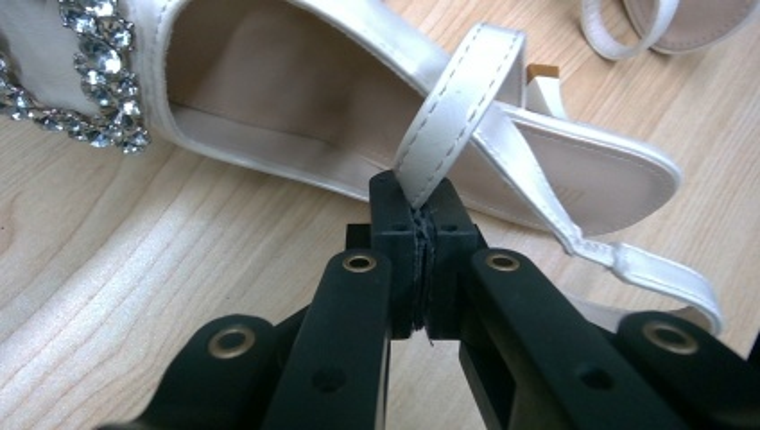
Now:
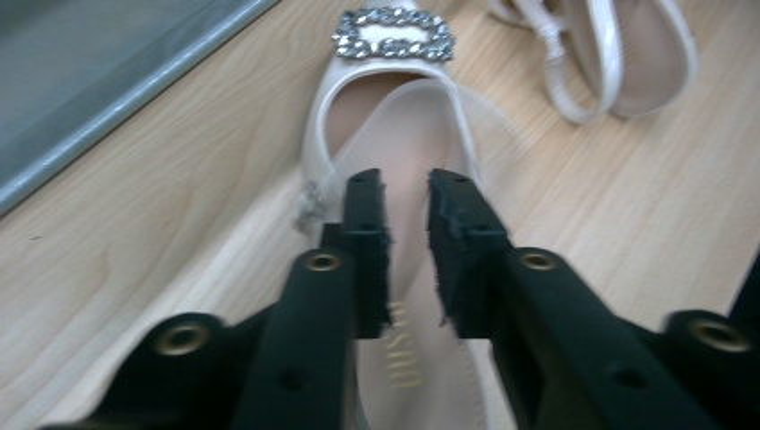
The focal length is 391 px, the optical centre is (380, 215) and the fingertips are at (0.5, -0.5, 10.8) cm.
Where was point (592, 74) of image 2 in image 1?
[630, 3]
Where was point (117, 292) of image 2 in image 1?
[29, 258]
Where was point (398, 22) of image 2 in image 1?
out of view
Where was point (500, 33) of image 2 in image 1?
out of view
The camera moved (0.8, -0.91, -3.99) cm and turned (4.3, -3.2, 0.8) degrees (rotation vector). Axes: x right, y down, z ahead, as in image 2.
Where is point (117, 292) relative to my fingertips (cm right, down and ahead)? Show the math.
Match in image 1: (29, 258)
Lens distortion: small
Without the rotation = (29, 258) rotated by (-4.3, 3.2, -0.8) degrees = (64, 290)
Shift in x = 64 - 117 = -53 px
Pixels from centre = 64 - 380 = -316 px
Depth = (focal length × move right - pixels from centre × move ahead) / shift = (391 × 0.8 - (-316) × (-3.99)) / (-53) = (312.8 - 1260.84) / (-53) = -948.04 / (-53) = 17.9 cm
Right of the camera ≈ -12.2 cm
Down from the camera ≈ 3.6 cm
Offset = (right, down, depth) - fingertips = (-12.2, 3.6, 17.9) - (0.5, -0.5, 10.8) = (-12.7, 4.1, 7.1) cm
Would closing now pinch that exact spot? no
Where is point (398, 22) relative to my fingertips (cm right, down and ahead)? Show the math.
Match in image 1: out of view, so can't triangulate
Estimated depth ≈ 18.8 cm
Right of the camera = (x - centre x) × depth / focal length = (398 - 380) × 18.8 / 391 = 0.9 cm
Down from the camera = (y - centre y) × depth / focal length = (22 - 215) × 18.8 / 391 = -9.3 cm
Offset = (right, down, depth) - fingertips = (0.9, -9.3, 18.8) - (0.5, -0.5, 10.8) = (0.4, -8.8, 8.0) cm
Would closing now pinch that exact spot? no
